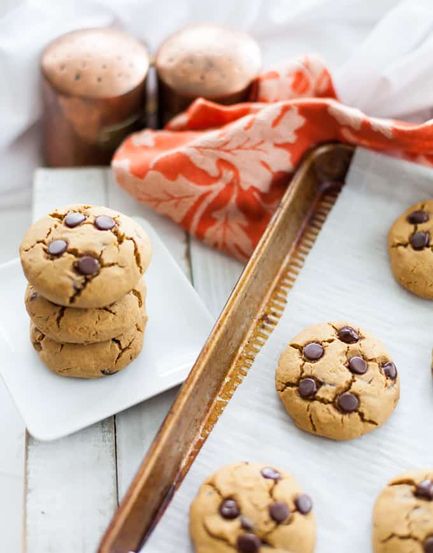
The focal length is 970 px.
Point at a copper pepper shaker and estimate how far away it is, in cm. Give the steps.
Location: (92, 95)
Edge pixels: (70, 166), (111, 28)
Apparent span = √((111 - 70)² + (166 - 28)²) = 144 px
Real span ≈ 8.7 cm
Depth = focal length × real span / apparent span = 970 × 8.7 / 144 = 58.6 cm
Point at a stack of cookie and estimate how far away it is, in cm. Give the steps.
Location: (86, 290)
Edge pixels: (83, 206), (90, 378)
Apparent span = √((90 - 83)² + (378 - 206)²) = 172 px
Real span ≈ 8.4 cm
Depth = focal length × real span / apparent span = 970 × 8.4 / 172 = 47.4 cm
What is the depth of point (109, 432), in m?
0.505
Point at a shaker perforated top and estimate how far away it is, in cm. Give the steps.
Location: (95, 63)
Edge pixels: (41, 64), (148, 62)
Apparent span = √((148 - 41)² + (64 - 62)²) = 107 px
Real span ≈ 6.4 cm
Depth = focal length × real span / apparent span = 970 × 6.4 / 107 = 58.0 cm
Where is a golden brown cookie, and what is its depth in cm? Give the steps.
Location: (85, 255)
Edge pixels: (21, 258), (151, 253)
Apparent span = √((151 - 21)² + (258 - 253)²) = 130 px
Real span ≈ 6.2 cm
Depth = focal length × real span / apparent span = 970 × 6.2 / 130 = 46.3 cm
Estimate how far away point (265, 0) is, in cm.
62.5
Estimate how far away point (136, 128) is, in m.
0.623
